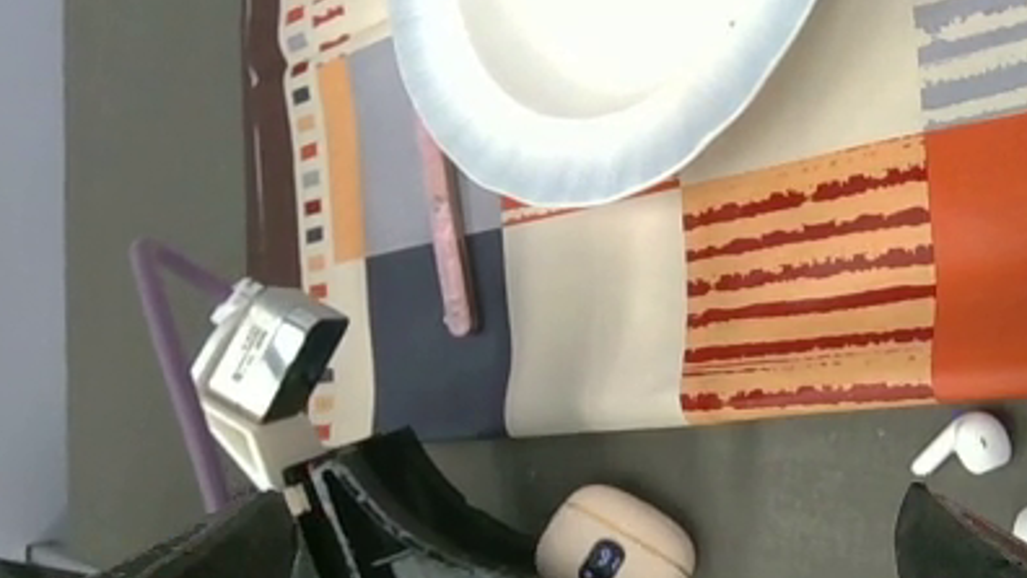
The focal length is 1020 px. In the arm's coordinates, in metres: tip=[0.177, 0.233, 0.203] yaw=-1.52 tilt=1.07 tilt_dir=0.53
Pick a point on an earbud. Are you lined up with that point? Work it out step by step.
Earbud: at (973, 434)
Going straight down, the gripper lands at: (1019, 461)
Error right in the image ≈ -0.010 m
Error up in the image ≈ 0.007 m
Image right, in the arm's axes = (cos(yaw), sin(yaw)) = (cos(-1.52), sin(-1.52)) = (0.051, -0.999)
Image up, in the arm's axes = (-sin(yaw), cos(yaw)) = (0.999, 0.051)
Move = error right × image right + error up × image up = -0.010 × (0.051, -0.999) + 0.007 × (0.999, 0.051) = (0.006, 0.010) m
Goal = tip + move = (0.177, 0.233) + (0.006, 0.010) = (0.183, 0.243) m
Length of the move = √(0.006² + 0.010²) = 0.012 m
Lined up (within 0.02 m)? 0.012 < 0.02, so yes
